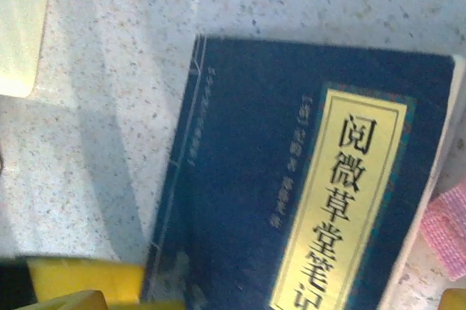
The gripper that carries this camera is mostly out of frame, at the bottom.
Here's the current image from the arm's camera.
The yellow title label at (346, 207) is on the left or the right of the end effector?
right

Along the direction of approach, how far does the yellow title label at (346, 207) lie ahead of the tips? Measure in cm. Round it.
3

